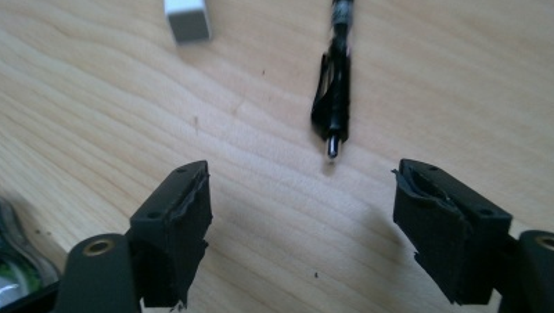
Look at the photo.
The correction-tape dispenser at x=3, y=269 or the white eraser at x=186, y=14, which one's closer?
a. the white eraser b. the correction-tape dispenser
b

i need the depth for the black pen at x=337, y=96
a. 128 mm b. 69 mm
a

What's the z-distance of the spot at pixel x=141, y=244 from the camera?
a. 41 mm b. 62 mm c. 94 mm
b

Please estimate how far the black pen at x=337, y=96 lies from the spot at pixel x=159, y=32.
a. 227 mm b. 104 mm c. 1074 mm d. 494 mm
b

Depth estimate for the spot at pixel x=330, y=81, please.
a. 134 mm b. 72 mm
a

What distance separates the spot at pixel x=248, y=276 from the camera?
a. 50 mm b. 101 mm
b

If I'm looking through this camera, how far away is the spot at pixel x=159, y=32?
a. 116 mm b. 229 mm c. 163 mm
c

